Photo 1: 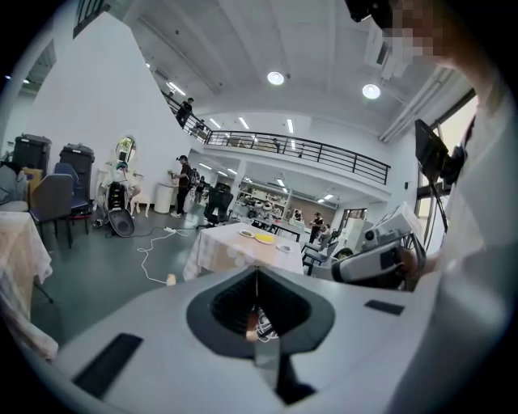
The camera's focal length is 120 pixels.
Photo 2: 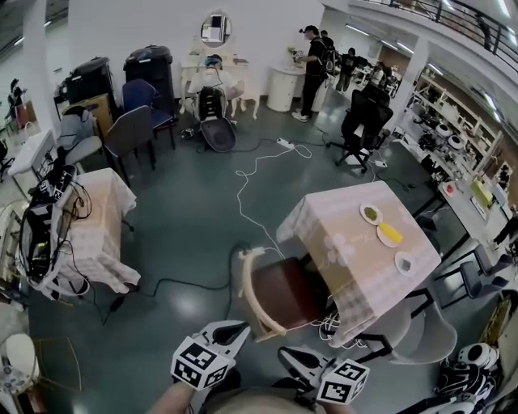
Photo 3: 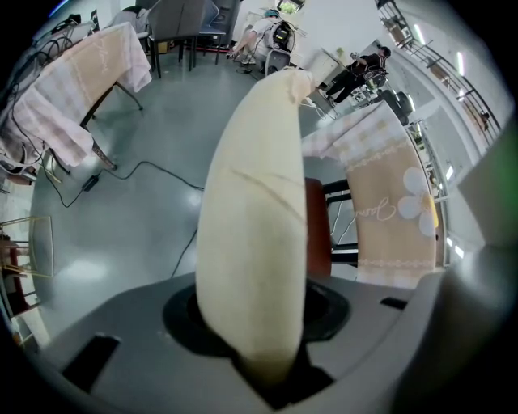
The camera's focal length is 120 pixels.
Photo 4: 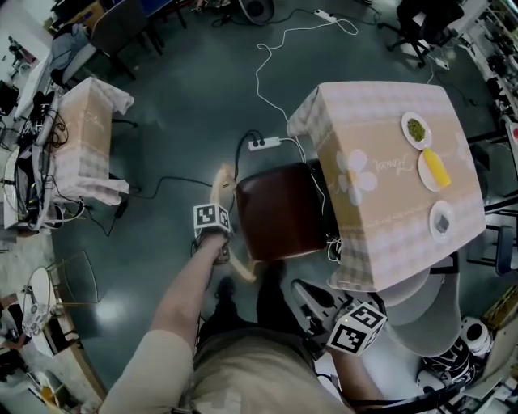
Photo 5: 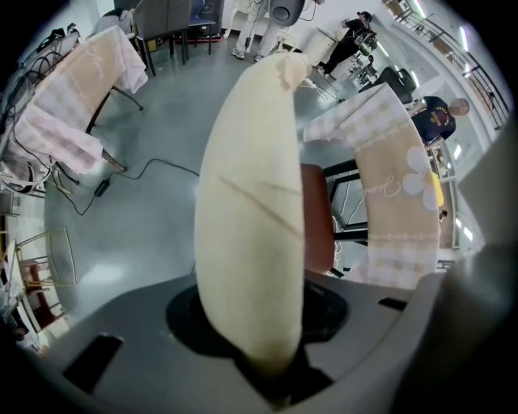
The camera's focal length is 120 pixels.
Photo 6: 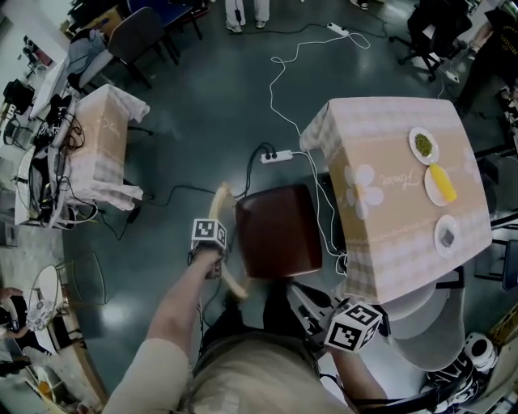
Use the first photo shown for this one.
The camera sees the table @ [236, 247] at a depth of 70 cm.
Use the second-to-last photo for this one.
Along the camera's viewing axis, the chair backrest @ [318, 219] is 36 cm out.
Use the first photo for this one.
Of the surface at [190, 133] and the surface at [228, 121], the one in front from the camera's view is the surface at [190, 133].
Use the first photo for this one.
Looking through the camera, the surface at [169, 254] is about 137 cm away.
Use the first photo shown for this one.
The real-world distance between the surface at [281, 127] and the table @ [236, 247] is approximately 551 cm.
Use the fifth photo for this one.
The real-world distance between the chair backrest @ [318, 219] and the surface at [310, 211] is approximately 4 cm.
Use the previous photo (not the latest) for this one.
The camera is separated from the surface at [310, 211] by 35 cm.
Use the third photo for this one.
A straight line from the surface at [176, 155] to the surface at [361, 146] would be 92 cm long.
